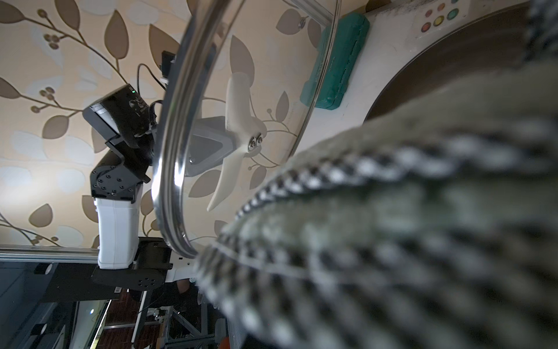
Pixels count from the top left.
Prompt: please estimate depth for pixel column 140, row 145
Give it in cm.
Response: 30.9 centimeters.

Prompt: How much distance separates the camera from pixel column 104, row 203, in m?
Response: 0.329 meters.

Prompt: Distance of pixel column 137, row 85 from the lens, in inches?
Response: 23.9 inches.

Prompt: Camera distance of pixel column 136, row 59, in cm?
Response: 58.4 centimeters.

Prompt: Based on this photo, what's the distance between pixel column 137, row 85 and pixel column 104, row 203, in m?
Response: 0.437 meters.

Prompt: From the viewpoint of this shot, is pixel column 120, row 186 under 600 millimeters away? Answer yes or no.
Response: Yes.

